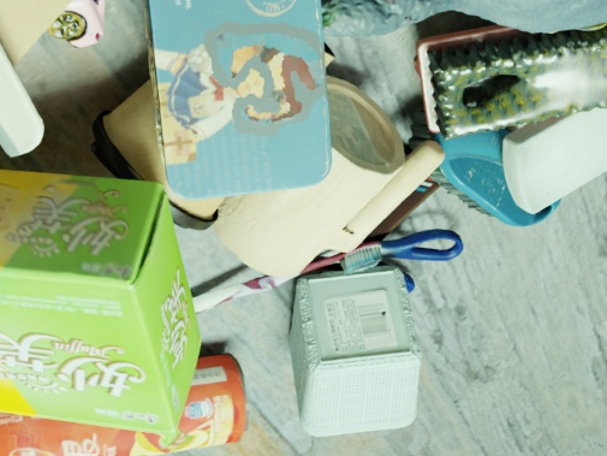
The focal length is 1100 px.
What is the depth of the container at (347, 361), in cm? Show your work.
Edges: (358, 271), (358, 433)
True size across the view ≈ 11.9 cm
Size in pixels = 433 − 271 = 162 px
Distance = focal length × true size / size in pixels = 1100 × 11.9 / 162 = 80.8 cm
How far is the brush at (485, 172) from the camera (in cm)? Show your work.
Edges: (437, 137), (557, 206)
True size across the view ≈ 9.4 cm
Size in pixels = √((557 − 437)² + (206 − 137)²) = 138 px
Distance = focal length × true size / size in pixels = 1100 × 9.4 / 138 = 74.9 cm
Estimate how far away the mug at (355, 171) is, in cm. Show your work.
Edges: (383, 110), (249, 268)
True size across the view ≈ 13.0 cm
Size in pixels = √((383 − 249)² + (268 − 110)²) = 207 px
Distance = focal length × true size / size in pixels = 1100 × 13.0 / 207 = 69.1 cm
